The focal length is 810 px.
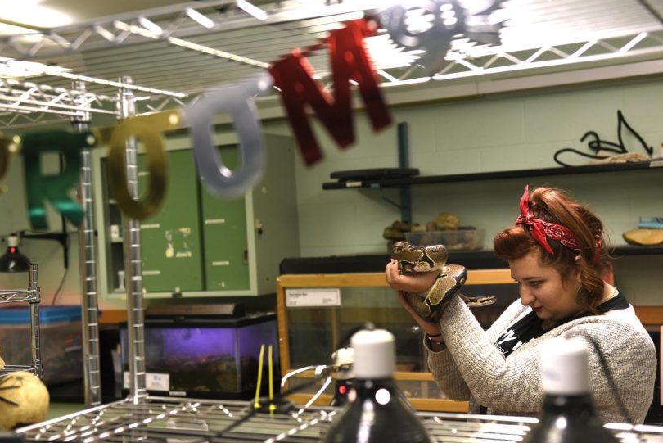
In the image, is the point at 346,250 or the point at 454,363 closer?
the point at 454,363

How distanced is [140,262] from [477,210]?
242cm

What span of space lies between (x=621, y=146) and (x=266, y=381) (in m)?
1.82

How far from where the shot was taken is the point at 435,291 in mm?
1546

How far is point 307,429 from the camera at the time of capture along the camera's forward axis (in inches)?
41.7

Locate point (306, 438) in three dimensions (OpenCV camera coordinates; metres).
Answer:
(-0.03, 0.27, 1.02)

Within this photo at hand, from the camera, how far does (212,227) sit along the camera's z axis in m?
3.82

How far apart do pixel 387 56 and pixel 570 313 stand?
74cm

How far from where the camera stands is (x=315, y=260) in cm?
330

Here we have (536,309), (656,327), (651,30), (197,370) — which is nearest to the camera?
(651,30)

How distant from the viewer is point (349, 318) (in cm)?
328

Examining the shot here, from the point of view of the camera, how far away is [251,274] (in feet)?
12.2

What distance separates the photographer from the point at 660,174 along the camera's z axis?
3.30m

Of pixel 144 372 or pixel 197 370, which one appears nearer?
pixel 144 372

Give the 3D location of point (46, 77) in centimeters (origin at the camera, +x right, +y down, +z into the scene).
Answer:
(-52, -26, 147)

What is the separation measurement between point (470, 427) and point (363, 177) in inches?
98.3

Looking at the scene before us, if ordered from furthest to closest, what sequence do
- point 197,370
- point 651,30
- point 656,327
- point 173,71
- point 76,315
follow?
point 76,315 > point 197,370 > point 656,327 > point 173,71 > point 651,30

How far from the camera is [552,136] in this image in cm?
351

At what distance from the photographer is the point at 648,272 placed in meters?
3.30

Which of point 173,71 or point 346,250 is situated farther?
point 346,250

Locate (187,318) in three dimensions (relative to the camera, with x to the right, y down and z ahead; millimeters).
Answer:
(-640, 430, 3588)

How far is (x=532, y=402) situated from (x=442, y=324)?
0.23 meters

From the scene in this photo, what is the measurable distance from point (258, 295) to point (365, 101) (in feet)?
9.62
